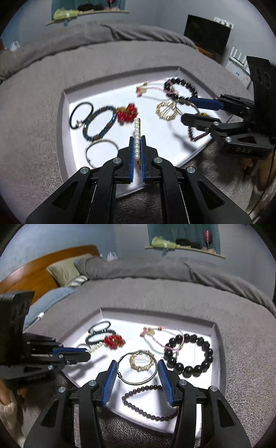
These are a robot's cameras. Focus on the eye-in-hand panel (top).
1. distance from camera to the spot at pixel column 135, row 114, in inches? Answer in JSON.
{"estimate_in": 6.7}
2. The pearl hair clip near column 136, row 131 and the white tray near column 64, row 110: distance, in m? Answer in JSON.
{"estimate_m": 0.129}
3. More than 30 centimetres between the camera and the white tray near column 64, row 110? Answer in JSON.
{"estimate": false}
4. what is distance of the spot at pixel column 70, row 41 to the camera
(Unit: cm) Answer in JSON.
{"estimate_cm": 39.8}
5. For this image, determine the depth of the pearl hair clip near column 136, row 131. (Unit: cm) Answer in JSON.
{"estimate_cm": 13.3}
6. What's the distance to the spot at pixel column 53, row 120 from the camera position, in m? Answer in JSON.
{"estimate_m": 0.152}
